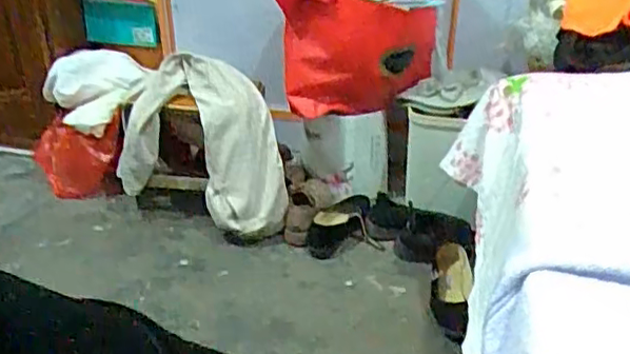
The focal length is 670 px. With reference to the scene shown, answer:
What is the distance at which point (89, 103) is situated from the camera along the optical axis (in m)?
1.62

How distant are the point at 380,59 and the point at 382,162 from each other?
35.5 cm

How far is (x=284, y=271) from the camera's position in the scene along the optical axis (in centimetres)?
153.6

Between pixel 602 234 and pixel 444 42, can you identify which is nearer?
pixel 602 234

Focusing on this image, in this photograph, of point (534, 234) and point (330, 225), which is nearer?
point (534, 234)

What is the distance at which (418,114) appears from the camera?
1597 mm

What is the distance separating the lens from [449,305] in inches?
55.35

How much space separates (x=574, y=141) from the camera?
3.058ft

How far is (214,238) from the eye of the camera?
162.6 cm

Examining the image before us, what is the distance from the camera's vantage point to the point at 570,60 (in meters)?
1.25

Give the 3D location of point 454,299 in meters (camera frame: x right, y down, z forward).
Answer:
(0.293, 0.258, 1.411)

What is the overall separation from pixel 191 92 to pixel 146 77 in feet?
0.63

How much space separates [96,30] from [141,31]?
182 millimetres

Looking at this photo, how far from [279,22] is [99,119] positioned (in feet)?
1.62

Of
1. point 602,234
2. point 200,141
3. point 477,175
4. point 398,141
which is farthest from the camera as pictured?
point 398,141

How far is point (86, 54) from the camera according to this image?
5.341 ft

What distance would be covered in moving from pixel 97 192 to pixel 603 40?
3.960 feet

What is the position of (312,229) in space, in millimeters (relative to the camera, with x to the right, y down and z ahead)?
(-6, 121, 1556)

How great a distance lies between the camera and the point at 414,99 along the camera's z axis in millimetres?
1565

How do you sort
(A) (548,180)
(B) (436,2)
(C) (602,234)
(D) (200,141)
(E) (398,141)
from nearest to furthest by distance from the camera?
(C) (602,234) < (A) (548,180) < (B) (436,2) < (D) (200,141) < (E) (398,141)

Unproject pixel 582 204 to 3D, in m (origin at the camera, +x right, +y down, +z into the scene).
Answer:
(0.321, 0.034, 0.809)

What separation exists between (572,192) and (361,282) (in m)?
0.74

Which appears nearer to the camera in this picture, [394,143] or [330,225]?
[330,225]
